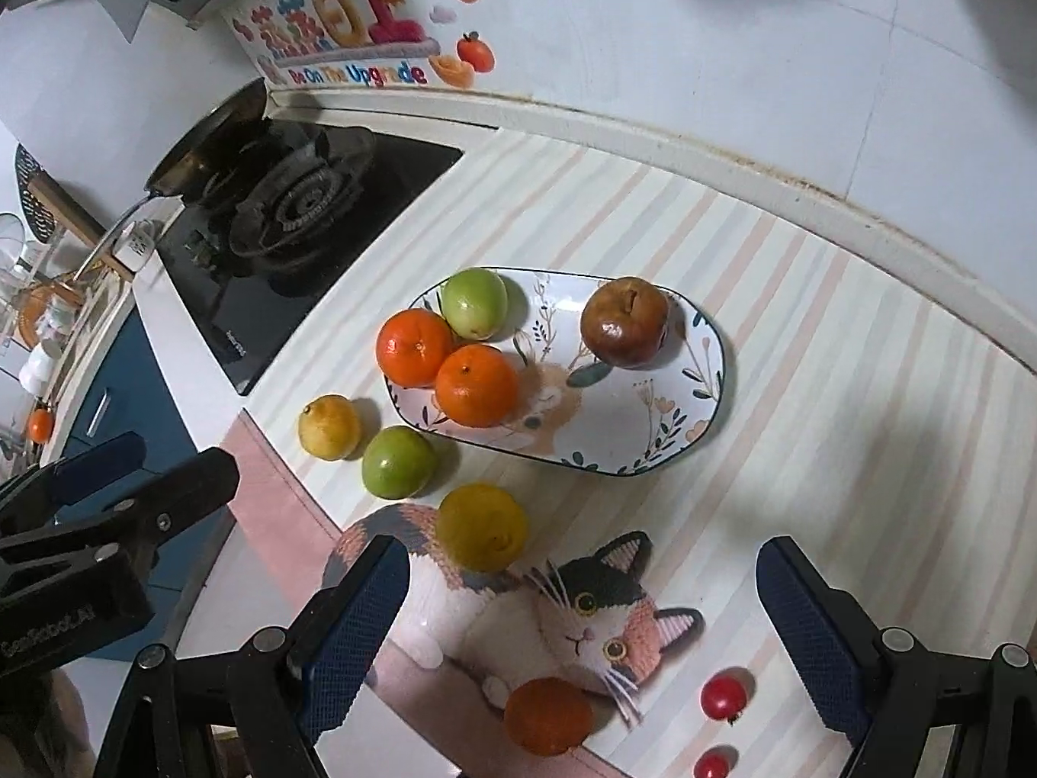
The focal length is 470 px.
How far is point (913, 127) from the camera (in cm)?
24.2
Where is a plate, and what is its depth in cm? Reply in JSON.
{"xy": [585, 414], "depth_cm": 35.6}
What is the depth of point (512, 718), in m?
0.248
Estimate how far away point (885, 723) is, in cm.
4.8
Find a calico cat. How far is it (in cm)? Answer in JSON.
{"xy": [582, 621], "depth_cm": 30.6}
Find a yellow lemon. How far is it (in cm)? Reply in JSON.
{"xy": [479, 521], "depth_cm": 28.7}
